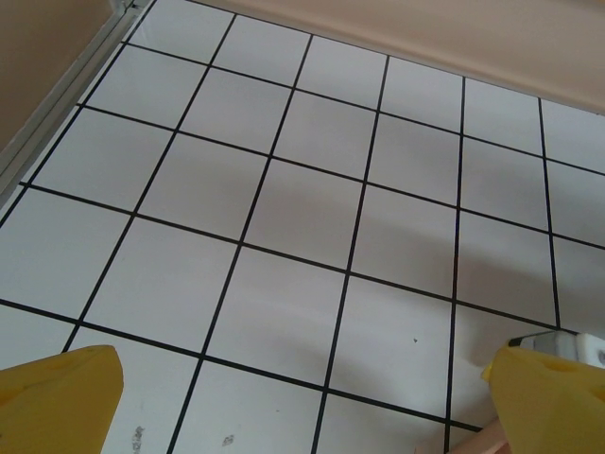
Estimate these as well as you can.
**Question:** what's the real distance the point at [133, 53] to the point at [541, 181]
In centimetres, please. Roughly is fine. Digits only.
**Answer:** 48

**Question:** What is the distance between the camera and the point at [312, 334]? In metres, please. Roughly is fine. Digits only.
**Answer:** 0.31

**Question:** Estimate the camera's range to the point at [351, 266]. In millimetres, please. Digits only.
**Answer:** 340

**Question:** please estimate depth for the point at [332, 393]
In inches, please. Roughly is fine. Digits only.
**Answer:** 11

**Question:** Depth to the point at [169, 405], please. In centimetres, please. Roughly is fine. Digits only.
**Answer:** 27

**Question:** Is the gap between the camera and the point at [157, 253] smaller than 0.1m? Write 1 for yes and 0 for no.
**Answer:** 0

